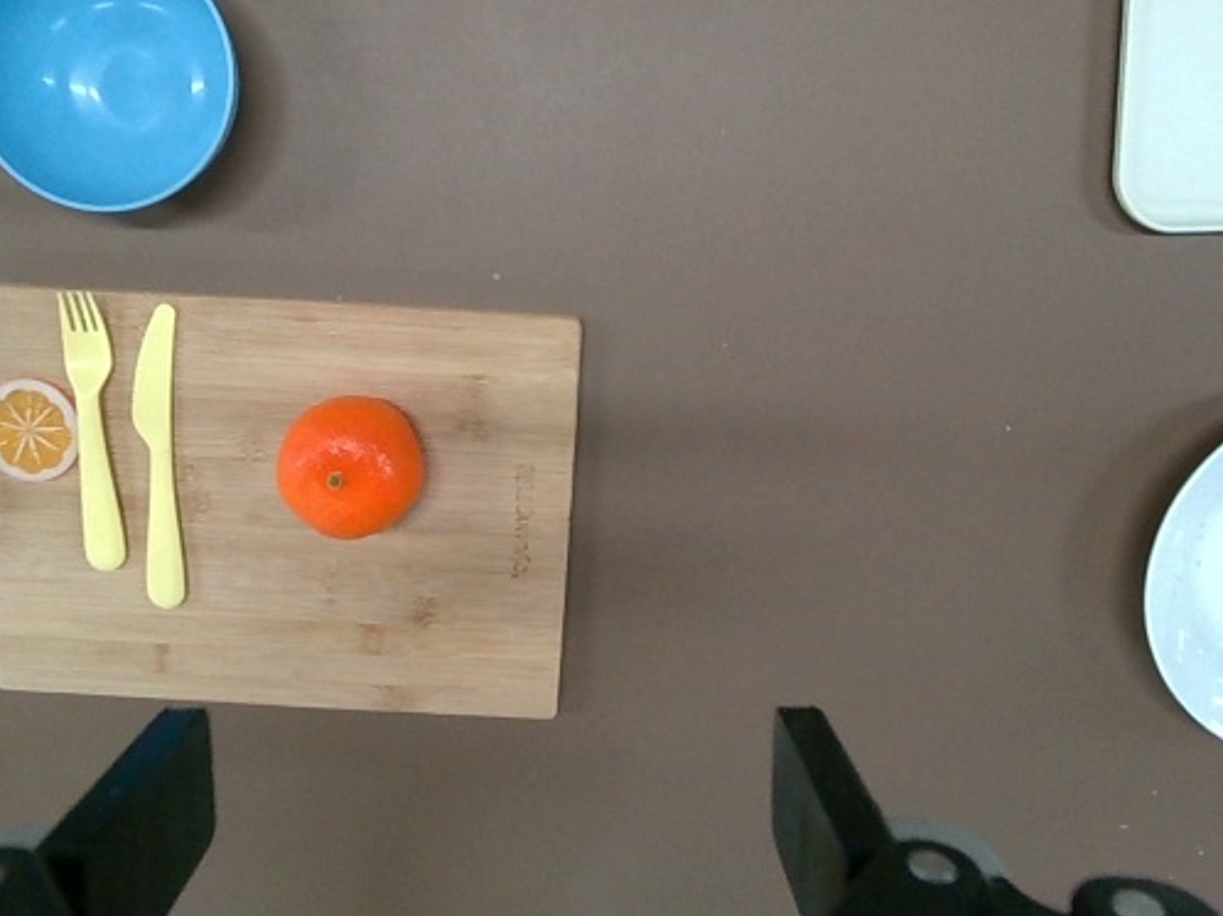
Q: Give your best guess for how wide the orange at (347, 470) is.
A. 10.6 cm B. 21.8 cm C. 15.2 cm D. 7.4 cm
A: D.
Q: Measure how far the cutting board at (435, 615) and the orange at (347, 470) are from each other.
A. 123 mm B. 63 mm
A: A.
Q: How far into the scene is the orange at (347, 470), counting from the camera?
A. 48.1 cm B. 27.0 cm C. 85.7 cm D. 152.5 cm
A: A.
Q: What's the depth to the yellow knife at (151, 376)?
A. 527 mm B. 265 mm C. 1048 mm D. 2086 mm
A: A.
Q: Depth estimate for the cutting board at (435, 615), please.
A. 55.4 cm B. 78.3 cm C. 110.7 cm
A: A.
